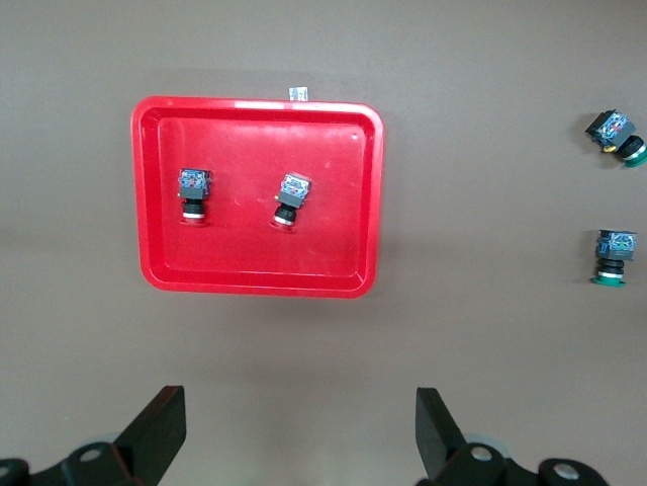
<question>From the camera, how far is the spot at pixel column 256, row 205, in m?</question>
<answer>about 0.558 metres</answer>
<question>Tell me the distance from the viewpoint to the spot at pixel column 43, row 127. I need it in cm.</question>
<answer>about 53.9 centimetres</answer>
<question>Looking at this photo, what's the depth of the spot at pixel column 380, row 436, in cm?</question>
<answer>about 63.9 centimetres</answer>
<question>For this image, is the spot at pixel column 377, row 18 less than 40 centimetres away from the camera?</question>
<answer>no</answer>
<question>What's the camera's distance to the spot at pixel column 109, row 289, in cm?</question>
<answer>about 59.0 centimetres</answer>
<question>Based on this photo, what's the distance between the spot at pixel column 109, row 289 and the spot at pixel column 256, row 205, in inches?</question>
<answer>about 10.3 inches</answer>
